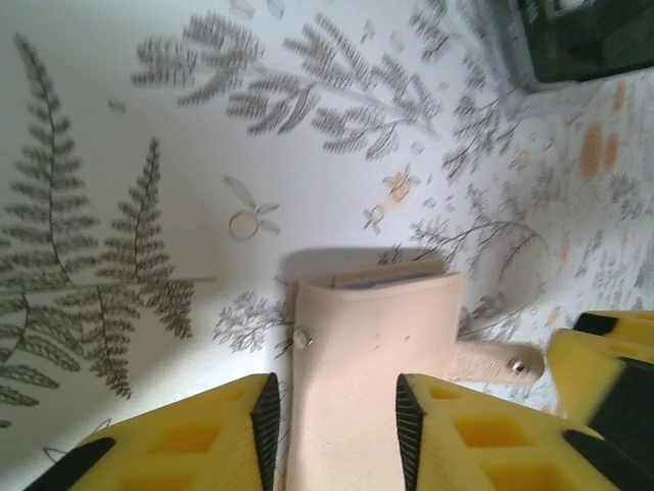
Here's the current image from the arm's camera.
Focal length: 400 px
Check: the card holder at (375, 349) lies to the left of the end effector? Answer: No
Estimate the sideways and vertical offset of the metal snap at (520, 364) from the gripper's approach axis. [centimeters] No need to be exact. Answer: 8cm right, 5cm down
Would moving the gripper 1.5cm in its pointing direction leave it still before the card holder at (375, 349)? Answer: Yes
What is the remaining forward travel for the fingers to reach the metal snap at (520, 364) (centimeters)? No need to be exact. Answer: 6cm
